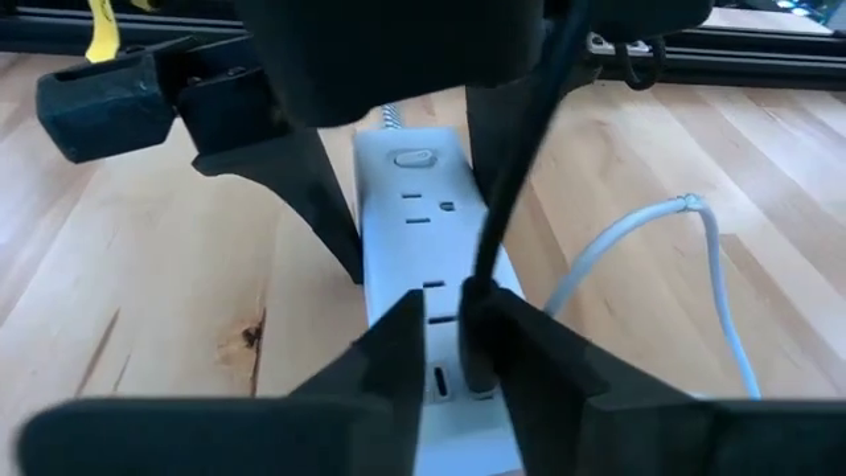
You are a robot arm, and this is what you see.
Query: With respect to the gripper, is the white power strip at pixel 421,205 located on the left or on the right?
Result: left
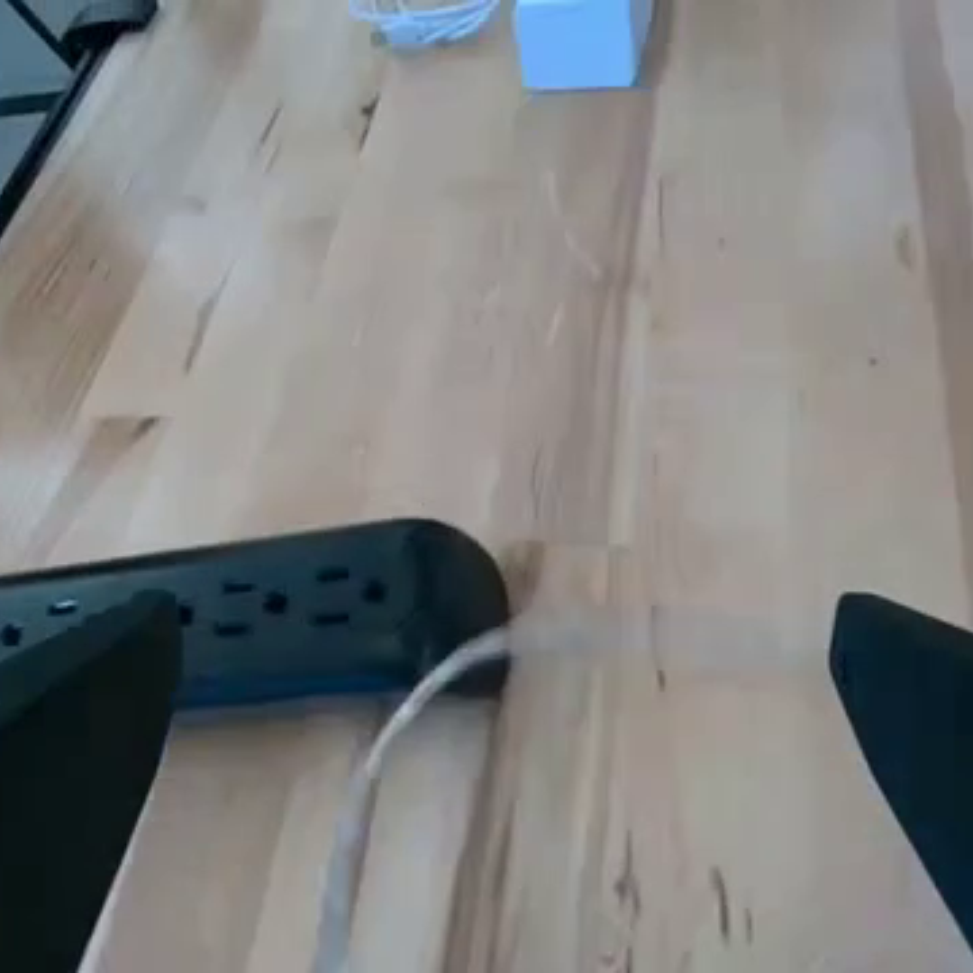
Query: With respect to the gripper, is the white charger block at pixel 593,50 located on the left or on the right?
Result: right
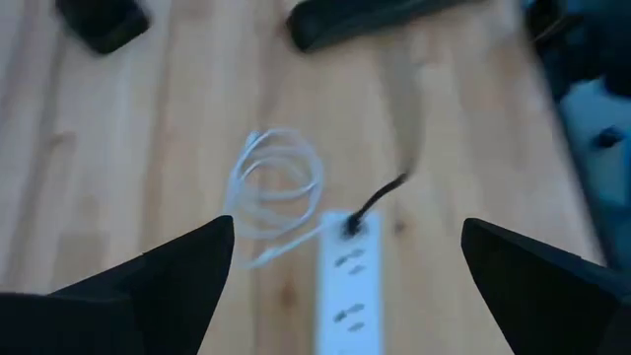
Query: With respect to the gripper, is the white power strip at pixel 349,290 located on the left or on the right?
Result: right
